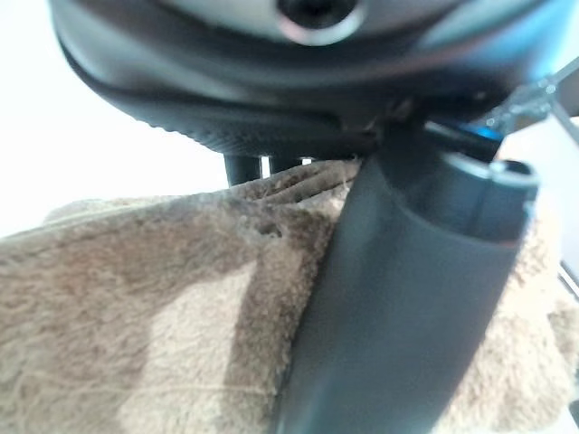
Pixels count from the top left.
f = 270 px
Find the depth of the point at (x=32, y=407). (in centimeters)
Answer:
6.7 cm
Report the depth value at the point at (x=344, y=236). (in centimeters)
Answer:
6.3 cm
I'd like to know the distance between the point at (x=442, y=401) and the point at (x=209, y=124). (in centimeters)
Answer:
8.3 cm
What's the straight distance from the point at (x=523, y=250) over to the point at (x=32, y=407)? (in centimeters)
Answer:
14.0 cm
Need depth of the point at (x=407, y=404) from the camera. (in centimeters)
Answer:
6.2 cm
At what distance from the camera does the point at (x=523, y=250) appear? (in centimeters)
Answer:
8.3 cm
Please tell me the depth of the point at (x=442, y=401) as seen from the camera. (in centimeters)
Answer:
6.3 cm
